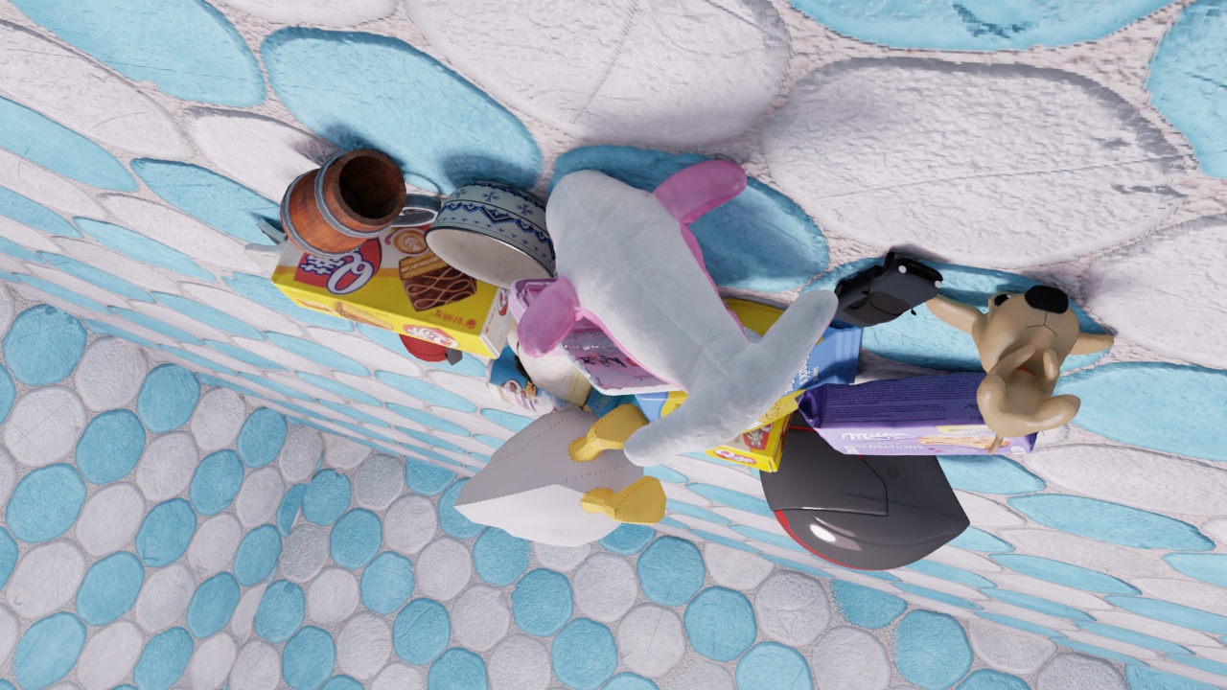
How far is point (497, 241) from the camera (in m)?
0.716
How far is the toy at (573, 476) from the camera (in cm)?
95.0
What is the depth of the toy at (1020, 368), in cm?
61.5
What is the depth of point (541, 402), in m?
1.101
